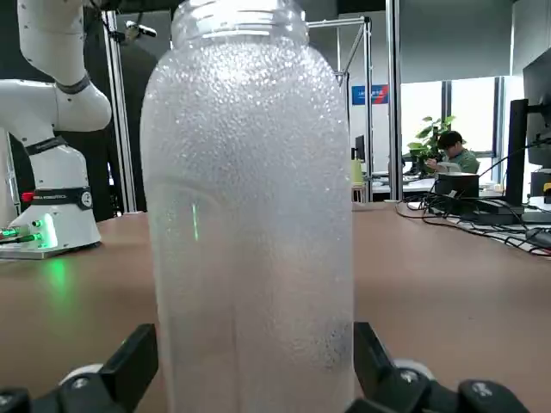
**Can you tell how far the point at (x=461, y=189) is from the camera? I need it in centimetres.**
Estimated at 103.3 centimetres.

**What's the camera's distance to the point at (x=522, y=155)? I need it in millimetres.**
Roughly 915 millimetres from the viewpoint.

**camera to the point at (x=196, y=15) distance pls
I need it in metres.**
Close to 0.118 metres.

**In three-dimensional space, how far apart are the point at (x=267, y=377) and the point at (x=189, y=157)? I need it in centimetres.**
roughly 8.9 centimetres

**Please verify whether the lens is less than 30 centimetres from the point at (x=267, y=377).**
Yes.

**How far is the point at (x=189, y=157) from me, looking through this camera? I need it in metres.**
Looks like 0.116 metres.

